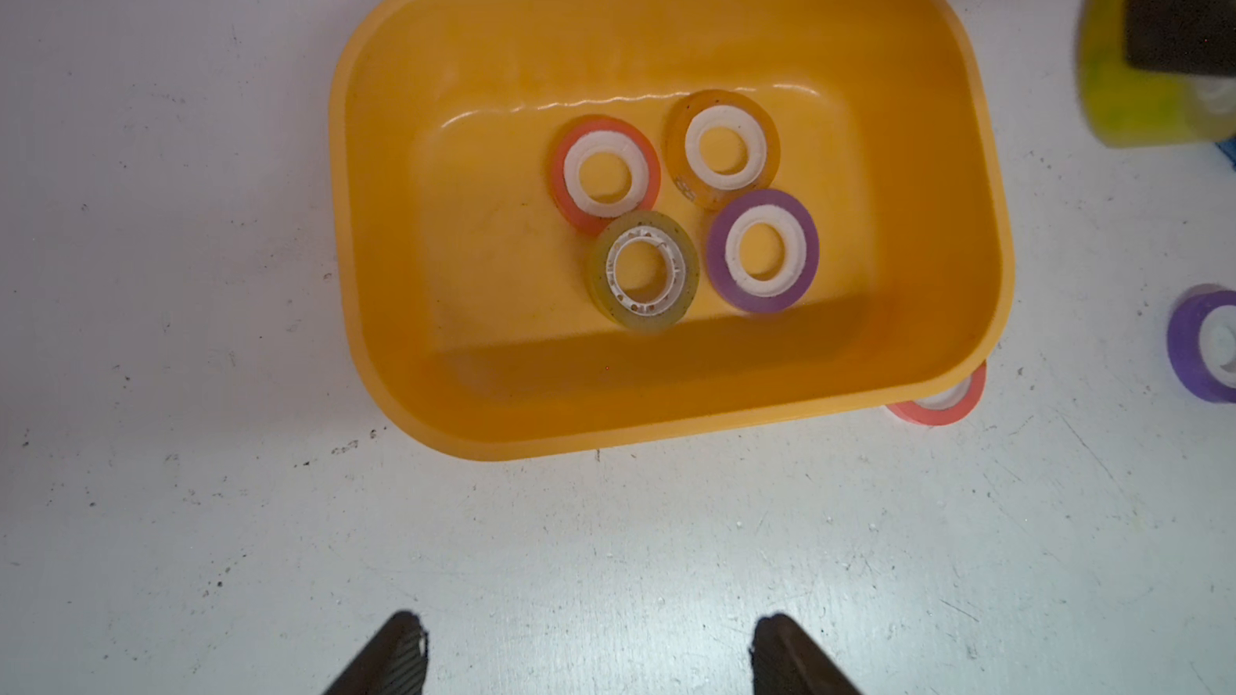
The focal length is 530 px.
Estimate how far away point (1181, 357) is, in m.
0.27
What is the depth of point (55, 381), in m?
0.23
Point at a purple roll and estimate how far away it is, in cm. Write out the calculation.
Position in the image: (763, 206)
Edges: (761, 190), (761, 313)
Apparent size = 313 - 190 = 123 px
Real size ~ 5.4 cm
Distance from the camera = focal length * real size / apparent size = 530 * 5.4 / 123 = 23.3 cm
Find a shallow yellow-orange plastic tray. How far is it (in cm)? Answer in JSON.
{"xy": [492, 360], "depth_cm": 24.3}
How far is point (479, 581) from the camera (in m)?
0.23
